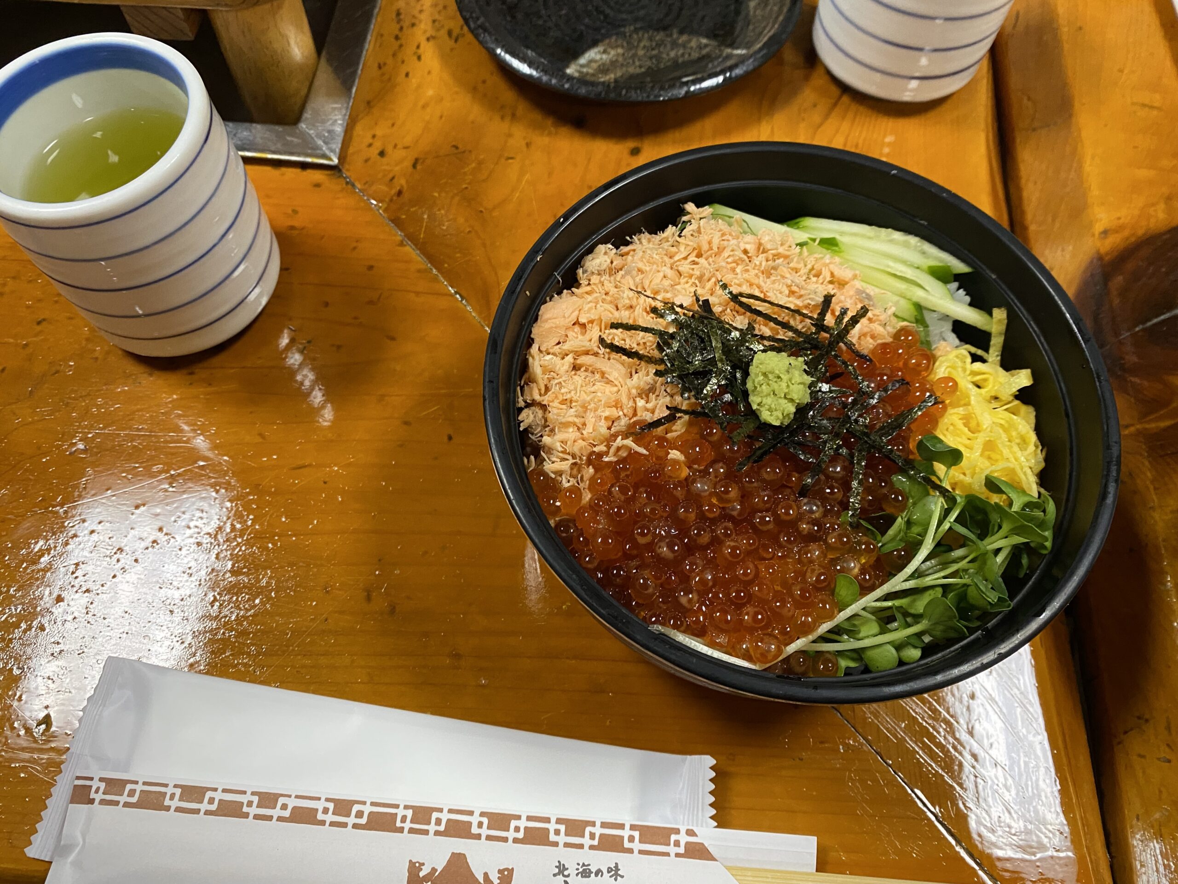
Straight-line distance, the julienned cucumber at 879,263 to the shredded salmon flake at 616,287: 81 millimetres.
The julienned cucumber at 879,263 lies at roughly 317 millimetres from the camera.
